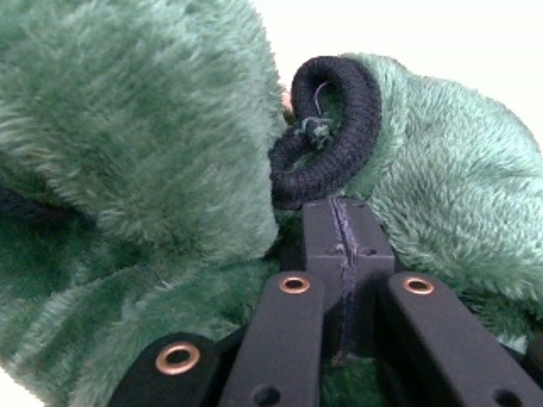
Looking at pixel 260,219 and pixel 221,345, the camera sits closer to pixel 221,345.
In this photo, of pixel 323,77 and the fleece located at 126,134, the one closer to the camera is the fleece located at 126,134.
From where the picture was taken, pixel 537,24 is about 18.6 centimeters away.
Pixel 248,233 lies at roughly 9.0 centimeters from the camera.
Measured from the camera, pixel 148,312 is 8.8 centimeters away.
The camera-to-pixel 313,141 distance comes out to 11.5 centimeters.
